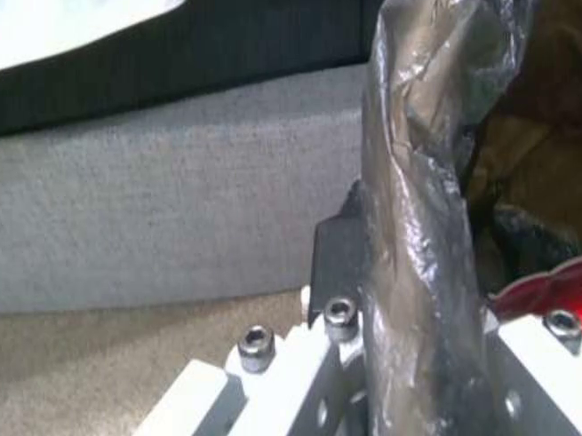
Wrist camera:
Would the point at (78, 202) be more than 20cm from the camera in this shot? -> Yes.
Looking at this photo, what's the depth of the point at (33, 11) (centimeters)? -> About 26.5cm.
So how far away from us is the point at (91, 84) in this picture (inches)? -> About 14.0in.
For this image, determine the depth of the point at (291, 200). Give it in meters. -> About 0.419m.
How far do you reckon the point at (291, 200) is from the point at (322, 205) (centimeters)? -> About 3.1cm.
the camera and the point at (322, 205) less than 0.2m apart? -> No.
